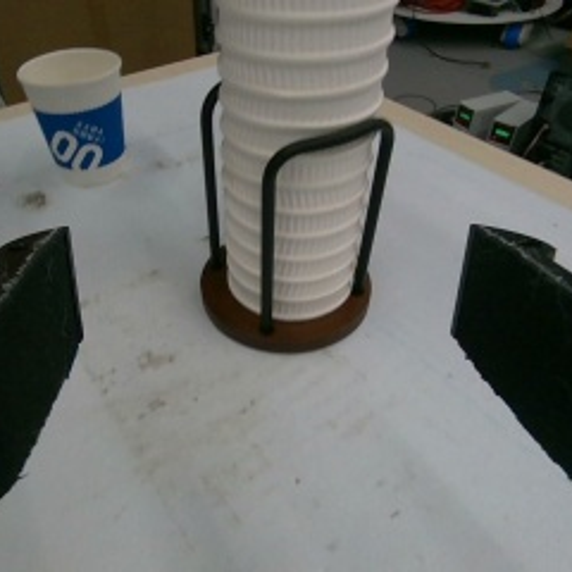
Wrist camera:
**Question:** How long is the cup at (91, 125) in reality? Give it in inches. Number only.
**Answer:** 4.3

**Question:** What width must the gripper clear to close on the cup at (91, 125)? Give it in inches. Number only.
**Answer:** 2.5

